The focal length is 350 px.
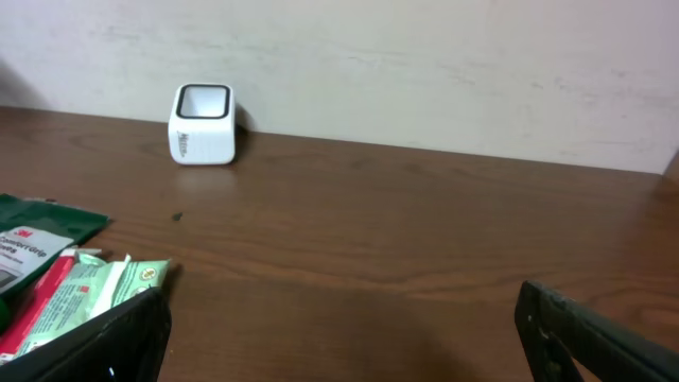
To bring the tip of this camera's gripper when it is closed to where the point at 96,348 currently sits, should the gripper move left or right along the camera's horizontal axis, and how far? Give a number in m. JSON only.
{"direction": "left", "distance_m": 0.047}

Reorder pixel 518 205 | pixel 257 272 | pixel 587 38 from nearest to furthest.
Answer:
pixel 257 272 < pixel 518 205 < pixel 587 38

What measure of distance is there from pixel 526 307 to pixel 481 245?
0.33 metres

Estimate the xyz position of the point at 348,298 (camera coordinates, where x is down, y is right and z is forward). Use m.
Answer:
(0.099, 0.011, 0.312)

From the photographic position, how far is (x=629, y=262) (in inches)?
15.39

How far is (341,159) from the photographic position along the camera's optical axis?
55.4cm

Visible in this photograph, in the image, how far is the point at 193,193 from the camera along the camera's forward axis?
0.43 m

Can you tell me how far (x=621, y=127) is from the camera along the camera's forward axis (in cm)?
57.6

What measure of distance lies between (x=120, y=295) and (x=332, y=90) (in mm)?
429

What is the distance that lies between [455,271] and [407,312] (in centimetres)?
8.2

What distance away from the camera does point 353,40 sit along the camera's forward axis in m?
0.54

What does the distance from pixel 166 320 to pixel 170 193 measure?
1.225 feet

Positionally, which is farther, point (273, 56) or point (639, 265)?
point (273, 56)

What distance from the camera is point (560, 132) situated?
58.6cm

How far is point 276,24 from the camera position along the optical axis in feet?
1.75

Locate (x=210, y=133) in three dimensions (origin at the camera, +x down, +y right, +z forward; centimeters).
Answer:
(-7.8, -17.4, 47.7)

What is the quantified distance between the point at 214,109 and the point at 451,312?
412mm

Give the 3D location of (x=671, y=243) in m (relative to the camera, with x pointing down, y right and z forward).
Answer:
(0.068, 0.423, 0.432)

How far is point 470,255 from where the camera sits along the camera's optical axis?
1.242ft

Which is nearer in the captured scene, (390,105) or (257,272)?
(257,272)

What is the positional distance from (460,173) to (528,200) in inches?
4.08

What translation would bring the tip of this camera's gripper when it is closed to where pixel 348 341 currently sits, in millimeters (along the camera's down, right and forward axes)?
(87, 10, 180)

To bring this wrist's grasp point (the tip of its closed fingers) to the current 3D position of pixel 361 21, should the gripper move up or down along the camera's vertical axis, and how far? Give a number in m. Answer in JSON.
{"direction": "up", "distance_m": 0.290}

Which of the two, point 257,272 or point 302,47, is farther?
point 302,47

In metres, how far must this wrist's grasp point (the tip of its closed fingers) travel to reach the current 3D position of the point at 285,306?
0.22

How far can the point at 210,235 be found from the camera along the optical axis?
0.37 meters

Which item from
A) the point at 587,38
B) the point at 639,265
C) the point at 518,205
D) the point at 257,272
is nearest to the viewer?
the point at 257,272
